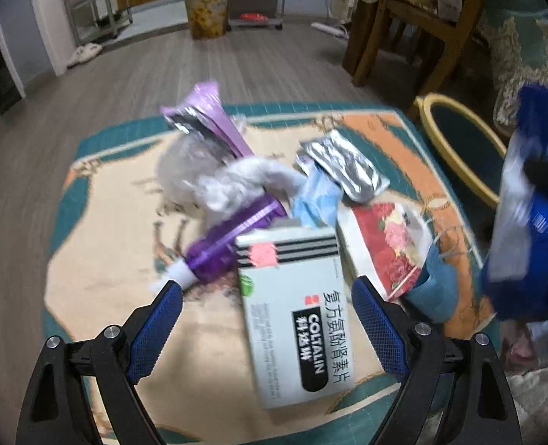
(1) What distance is the surface at (331, 217) from the camera at (centimeters)? No need to be exact. Don't use digits.
Solution: nineteen centimetres
(2) Estimate the distance that separates the surface at (226, 394) and the surface at (384, 131). Give it in centimeters. No need to be exact. Don't use digits.
Solution: thirty-five centimetres
(3) Say the depth of the surface at (384, 131). Give it in centimeters. No need to be exact. Don't use digits.
Solution: twenty-nine centimetres
(4) Distance of the surface at (299, 228) from the lens (centimeters)? No need to be exact. Don't use digits.
Solution: sixteen centimetres
(5) Tell me which of the surface at (417, 62) and the surface at (226, 394) is more distant from the lens.
Solution: the surface at (417, 62)
(6) What's farther from the viewpoint: the surface at (405, 62) or the surface at (153, 227)?
Solution: the surface at (405, 62)
(7) what's the real distance the surface at (331, 217) to the surface at (299, 228)
Give it in centimeters. No need to be exact. Don't use digits.
Solution: four centimetres
